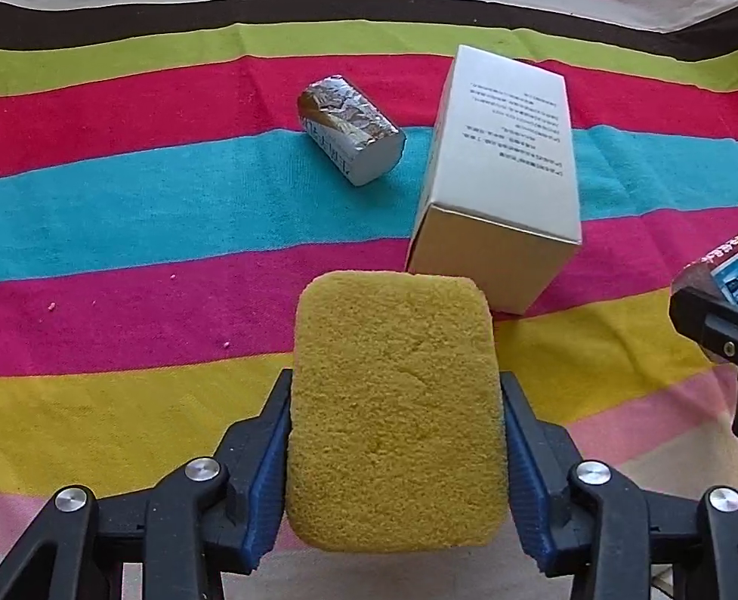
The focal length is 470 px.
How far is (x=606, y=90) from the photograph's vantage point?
0.266 meters

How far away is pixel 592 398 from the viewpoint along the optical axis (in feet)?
0.537

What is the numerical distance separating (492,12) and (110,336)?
0.329 m

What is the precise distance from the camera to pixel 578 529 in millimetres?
68

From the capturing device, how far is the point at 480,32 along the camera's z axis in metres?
0.276

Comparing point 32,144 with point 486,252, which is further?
point 32,144

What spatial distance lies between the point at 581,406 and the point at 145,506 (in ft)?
0.492

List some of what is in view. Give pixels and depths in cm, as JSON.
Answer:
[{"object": "white box", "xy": [501, 168], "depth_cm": 14.2}, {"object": "yellow sponge", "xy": [396, 409], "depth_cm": 10.0}, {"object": "foil roll", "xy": [351, 129], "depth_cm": 17.9}]

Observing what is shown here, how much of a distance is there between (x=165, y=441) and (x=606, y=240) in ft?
0.671

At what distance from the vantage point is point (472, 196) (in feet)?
0.444

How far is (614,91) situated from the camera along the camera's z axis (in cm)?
26.6

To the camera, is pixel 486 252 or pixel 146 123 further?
pixel 146 123

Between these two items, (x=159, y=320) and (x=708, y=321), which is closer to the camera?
(x=708, y=321)

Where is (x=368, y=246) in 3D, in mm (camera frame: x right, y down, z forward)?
(0, -21, 183)

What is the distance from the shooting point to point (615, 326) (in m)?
0.179

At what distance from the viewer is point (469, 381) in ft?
0.338

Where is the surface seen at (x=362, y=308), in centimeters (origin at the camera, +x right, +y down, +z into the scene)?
(-0.2, 0.2, 10.9)

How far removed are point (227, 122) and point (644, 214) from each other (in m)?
0.218
